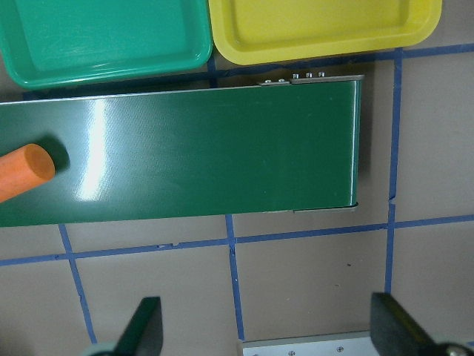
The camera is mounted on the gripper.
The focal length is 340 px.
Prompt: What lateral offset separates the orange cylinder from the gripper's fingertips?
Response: About 24.5 cm to the left.

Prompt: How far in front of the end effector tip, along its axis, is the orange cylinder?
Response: About 22.3 cm, forward only.

